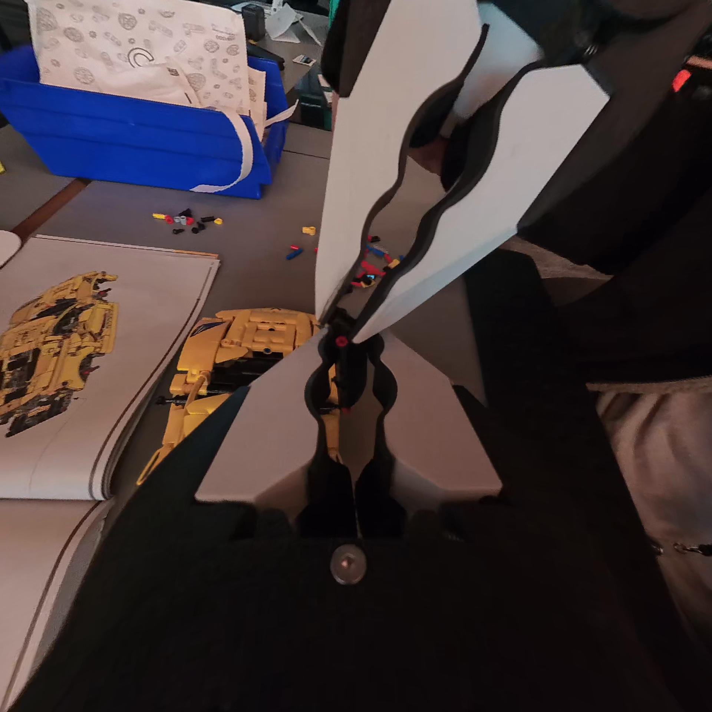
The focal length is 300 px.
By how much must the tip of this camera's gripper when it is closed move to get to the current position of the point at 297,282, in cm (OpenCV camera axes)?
(-6.7, -7.0, 18.8)

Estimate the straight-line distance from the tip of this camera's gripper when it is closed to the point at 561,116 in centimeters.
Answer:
10.4

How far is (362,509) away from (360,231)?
0.20 meters

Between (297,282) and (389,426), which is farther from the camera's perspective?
(297,282)

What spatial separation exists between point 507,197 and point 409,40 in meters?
0.05

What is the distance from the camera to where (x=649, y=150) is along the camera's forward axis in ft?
0.76

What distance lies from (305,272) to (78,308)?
0.22 metres

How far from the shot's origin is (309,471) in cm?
6.9

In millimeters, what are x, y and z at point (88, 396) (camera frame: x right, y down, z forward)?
(-198, 30, 220)

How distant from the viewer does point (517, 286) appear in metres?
0.36

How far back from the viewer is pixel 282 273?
34.5 cm

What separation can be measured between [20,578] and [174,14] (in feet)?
1.97

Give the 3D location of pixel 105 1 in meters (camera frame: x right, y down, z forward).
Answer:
(-0.304, -0.430, 0.363)

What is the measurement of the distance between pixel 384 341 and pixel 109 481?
21.0 cm

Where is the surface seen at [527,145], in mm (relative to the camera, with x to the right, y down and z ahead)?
(49, -60, 86)

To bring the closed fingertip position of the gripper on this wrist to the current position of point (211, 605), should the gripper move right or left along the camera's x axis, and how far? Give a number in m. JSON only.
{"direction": "left", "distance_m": 0.022}

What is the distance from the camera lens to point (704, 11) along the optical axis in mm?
78

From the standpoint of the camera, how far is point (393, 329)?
0.32 m

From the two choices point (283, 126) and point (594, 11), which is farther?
point (283, 126)

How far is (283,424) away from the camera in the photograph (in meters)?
0.08

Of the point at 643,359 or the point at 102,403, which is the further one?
the point at 643,359

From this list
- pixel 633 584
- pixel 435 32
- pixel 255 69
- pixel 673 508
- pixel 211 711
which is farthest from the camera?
pixel 255 69

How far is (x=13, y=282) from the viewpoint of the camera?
28.8 centimetres

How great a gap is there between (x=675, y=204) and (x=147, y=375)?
0.45 metres

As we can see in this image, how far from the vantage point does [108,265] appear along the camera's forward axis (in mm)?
316

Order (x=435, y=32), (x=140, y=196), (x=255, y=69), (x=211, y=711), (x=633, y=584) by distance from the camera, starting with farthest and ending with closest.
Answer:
(x=255, y=69)
(x=140, y=196)
(x=633, y=584)
(x=435, y=32)
(x=211, y=711)

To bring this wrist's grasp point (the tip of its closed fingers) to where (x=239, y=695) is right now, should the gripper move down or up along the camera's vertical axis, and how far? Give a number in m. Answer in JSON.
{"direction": "down", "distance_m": 0.057}
